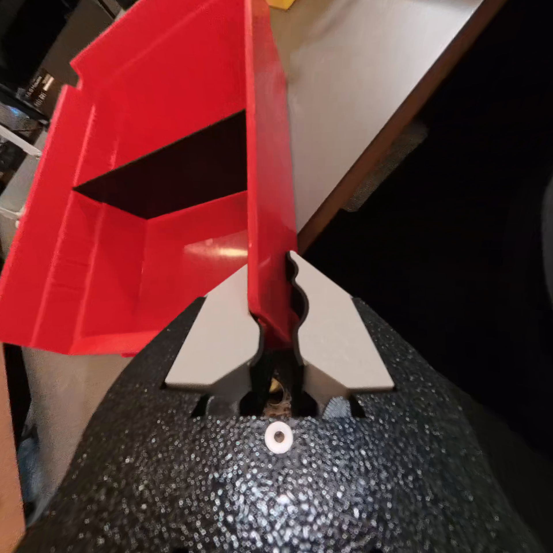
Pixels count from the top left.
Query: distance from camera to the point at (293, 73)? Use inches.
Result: Relative to the camera, the point at (293, 73) sits at a depth of 9.8 in.
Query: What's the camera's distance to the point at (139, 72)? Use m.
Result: The point at (139, 72) is at a depth of 0.234 m.
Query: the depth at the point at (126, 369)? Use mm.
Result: The range from the camera to the point at (126, 369) is 67 mm.
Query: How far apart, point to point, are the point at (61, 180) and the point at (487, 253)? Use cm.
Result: The distance of the point at (61, 180) from the point at (487, 253) is about 40.3 cm.
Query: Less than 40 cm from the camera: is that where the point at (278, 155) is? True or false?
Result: true
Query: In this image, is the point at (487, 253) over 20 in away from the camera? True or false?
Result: false
